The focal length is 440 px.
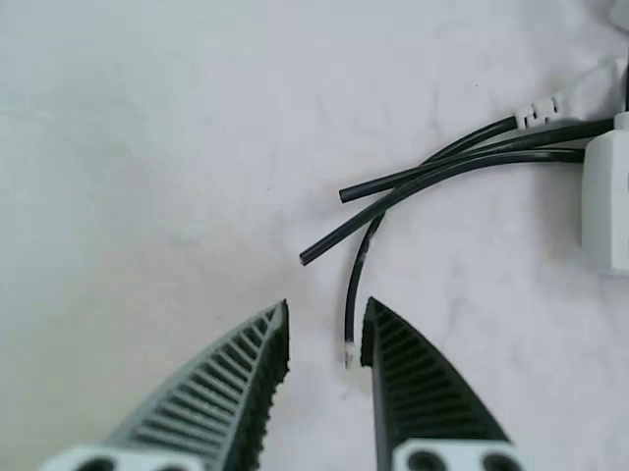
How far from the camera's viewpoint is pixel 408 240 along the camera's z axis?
6.72 inches

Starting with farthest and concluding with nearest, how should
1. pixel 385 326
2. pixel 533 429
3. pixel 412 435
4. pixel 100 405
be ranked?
1. pixel 100 405
2. pixel 533 429
3. pixel 385 326
4. pixel 412 435

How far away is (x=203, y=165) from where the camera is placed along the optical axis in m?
0.190

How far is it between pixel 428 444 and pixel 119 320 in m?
0.150

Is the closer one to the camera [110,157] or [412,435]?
[412,435]

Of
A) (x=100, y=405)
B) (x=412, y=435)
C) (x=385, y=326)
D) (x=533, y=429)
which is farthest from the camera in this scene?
(x=100, y=405)

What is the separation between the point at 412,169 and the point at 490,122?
1.45 inches

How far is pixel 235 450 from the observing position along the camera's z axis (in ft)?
0.262

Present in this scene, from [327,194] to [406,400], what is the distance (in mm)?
102

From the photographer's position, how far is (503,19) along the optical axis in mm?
178

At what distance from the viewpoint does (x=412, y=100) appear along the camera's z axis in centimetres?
17.8

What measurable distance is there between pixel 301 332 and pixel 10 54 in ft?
0.644

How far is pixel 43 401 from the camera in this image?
18.6 cm

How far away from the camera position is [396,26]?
0.184m

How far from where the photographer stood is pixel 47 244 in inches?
7.74

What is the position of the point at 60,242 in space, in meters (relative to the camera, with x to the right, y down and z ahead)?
(-0.112, 0.002, 0.196)

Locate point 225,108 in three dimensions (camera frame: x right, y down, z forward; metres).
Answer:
(-0.039, -0.056, 0.192)

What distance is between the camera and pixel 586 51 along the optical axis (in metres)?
0.170

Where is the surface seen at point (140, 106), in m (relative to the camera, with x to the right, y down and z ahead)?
(-0.079, -0.058, 0.199)

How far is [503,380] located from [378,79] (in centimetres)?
12.5

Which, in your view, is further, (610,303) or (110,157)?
(110,157)

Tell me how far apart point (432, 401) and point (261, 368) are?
38mm
